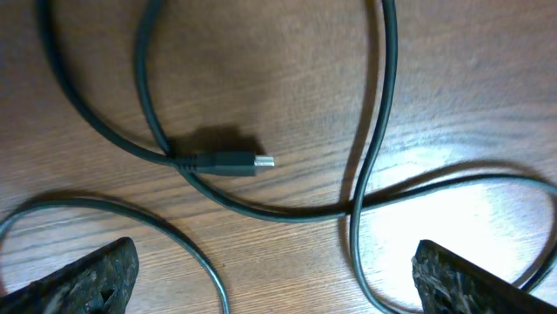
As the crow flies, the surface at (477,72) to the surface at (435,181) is 0.065 metres.
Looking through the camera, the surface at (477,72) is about 0.152 metres away.
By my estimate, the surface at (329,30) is 0.143 metres from the camera.
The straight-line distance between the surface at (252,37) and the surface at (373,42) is 0.062 metres.
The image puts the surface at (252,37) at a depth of 0.143 metres.
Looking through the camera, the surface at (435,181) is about 0.171 metres away.
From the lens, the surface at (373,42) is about 0.145 metres away.
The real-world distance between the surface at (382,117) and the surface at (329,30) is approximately 0.053 metres.
